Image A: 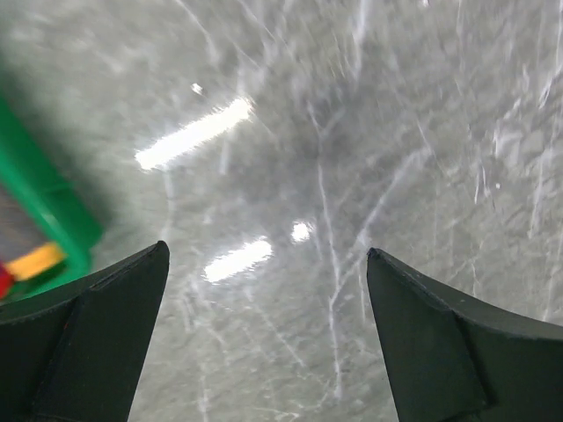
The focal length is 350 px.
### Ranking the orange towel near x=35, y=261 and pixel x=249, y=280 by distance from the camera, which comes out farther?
I'd go with pixel x=249, y=280.

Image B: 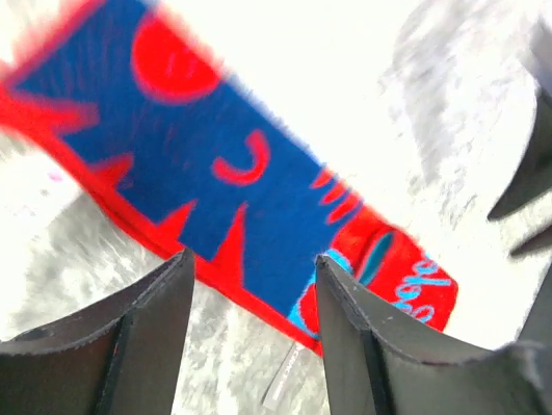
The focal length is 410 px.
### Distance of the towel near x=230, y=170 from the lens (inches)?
The camera is 11.2 in from the towel near x=230, y=170.

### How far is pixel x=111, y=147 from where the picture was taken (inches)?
About 9.7 in from the camera.

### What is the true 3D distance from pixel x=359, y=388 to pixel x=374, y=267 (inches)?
Straight line: 10.5 in.

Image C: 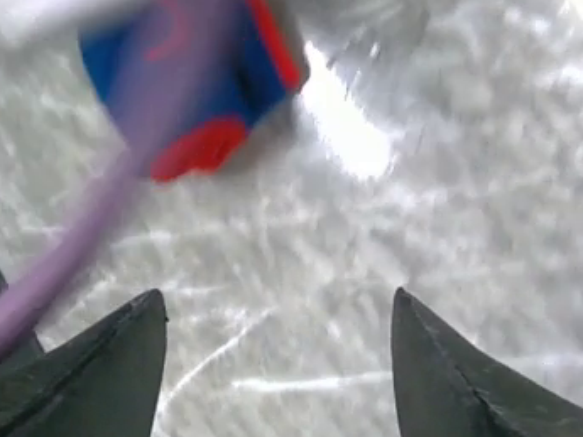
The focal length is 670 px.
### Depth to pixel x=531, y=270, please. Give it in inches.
It's 10.4 in away.

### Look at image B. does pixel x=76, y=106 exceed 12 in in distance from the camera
no

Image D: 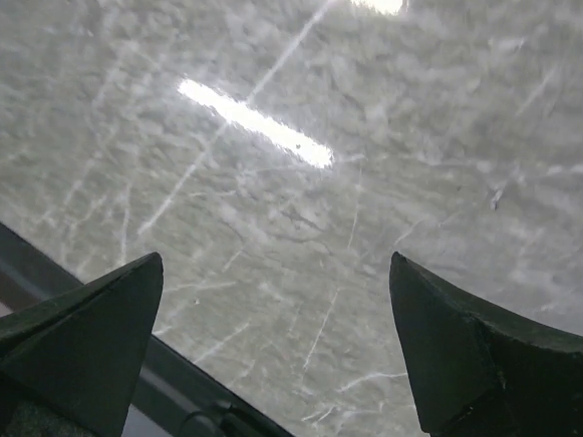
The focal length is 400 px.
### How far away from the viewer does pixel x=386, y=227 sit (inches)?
The camera is 10.5 in from pixel x=386, y=227.

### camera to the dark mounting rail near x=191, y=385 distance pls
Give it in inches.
The dark mounting rail near x=191, y=385 sits about 15.8 in away.

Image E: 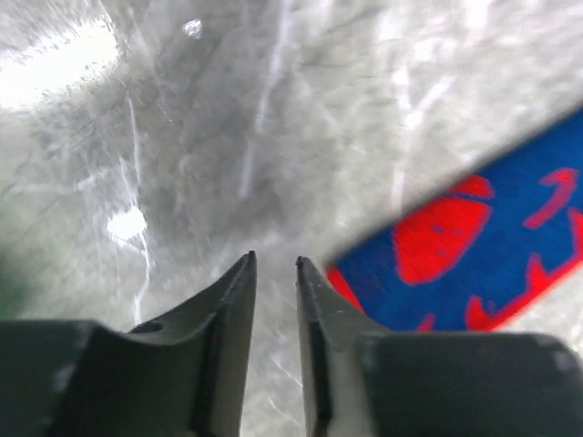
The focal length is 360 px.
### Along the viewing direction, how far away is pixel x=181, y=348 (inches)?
I'd say 2.2 in.

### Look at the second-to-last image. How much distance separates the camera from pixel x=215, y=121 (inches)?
It's roughly 11.6 in from the lens.

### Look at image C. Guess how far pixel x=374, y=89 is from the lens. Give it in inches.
11.1 in or so.

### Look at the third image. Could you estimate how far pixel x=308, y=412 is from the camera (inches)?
Looks like 12.4 in.

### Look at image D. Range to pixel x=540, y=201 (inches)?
Approximately 8.9 in.

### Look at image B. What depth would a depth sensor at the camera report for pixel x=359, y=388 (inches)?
Somewhere near 3.1 in.

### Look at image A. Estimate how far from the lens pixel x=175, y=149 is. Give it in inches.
Estimated at 10.6 in.

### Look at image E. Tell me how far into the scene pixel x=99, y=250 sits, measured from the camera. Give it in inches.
The depth is 5.8 in.

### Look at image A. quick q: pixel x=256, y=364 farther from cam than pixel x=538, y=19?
yes

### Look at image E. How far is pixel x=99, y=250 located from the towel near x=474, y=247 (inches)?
My estimate is 7.8 in.

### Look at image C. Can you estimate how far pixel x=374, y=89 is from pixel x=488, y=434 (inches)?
8.8 in or so.

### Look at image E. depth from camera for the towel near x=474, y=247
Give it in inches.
8.2 in, roughly.

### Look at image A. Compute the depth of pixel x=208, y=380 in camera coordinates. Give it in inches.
Looks like 12.9 in.

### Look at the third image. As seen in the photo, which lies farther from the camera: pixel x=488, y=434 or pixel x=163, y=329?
Probably pixel x=163, y=329.

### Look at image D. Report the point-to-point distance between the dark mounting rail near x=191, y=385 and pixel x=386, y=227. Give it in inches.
Roughly 10.7 in.

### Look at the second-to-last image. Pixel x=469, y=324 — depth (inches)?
About 3.3 in.

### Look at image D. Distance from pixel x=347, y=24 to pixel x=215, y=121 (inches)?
I'd say 4.6 in.

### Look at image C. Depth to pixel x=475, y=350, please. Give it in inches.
It's about 4.2 in away.

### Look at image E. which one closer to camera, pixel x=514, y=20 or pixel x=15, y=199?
Pixel x=15, y=199 is nearer.

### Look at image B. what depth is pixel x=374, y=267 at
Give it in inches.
I'd say 13.3 in.

